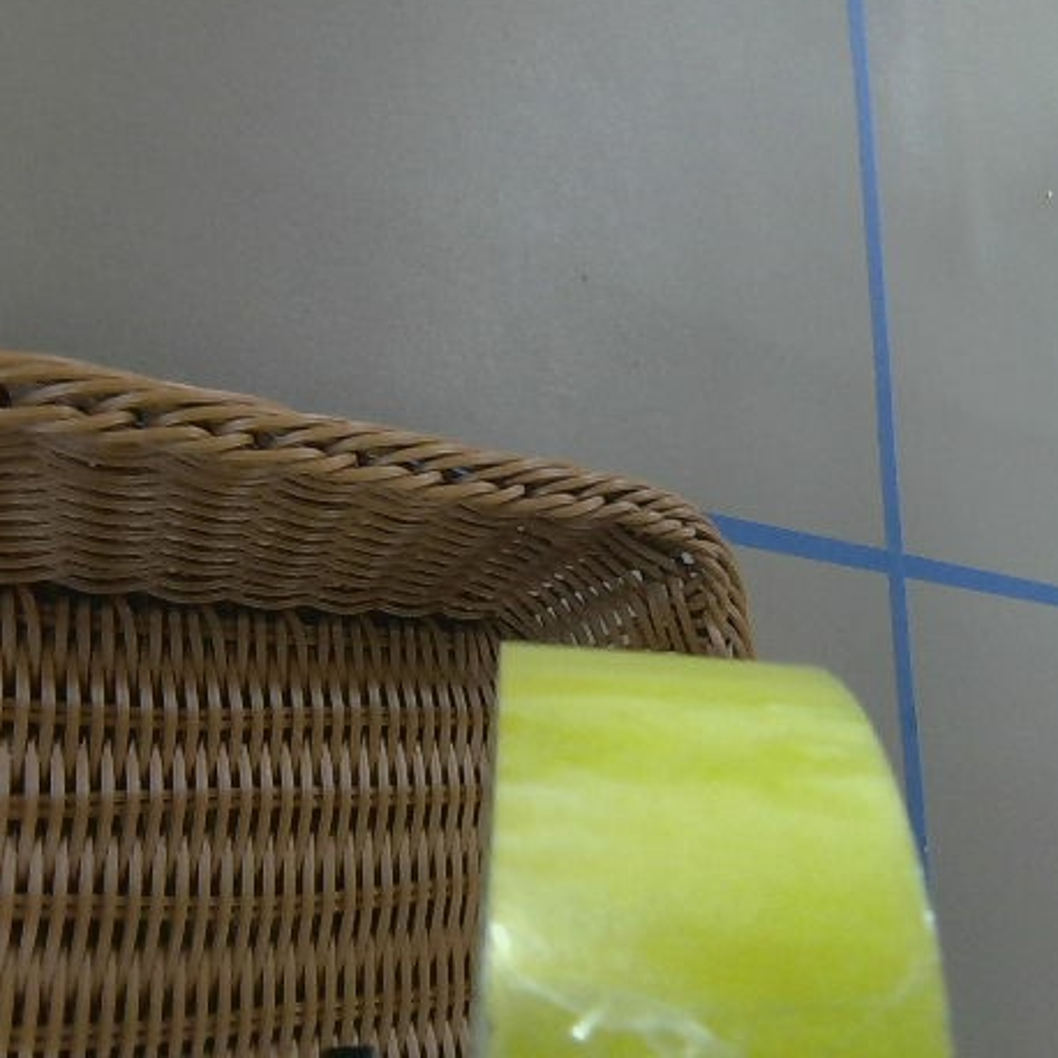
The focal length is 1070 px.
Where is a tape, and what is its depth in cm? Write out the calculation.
Location: (708, 851)
Edge pixels: (493, 852), (915, 852)
Apparent span = 915 − 493 = 422 px
Physical span ≈ 4.9 cm
Distance from the camera = focal length × physical span ÷ apparent span = 1070 × 4.9 ÷ 422 = 12.4 cm
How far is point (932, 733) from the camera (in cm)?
43.8
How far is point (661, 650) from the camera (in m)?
0.298
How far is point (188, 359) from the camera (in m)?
0.290
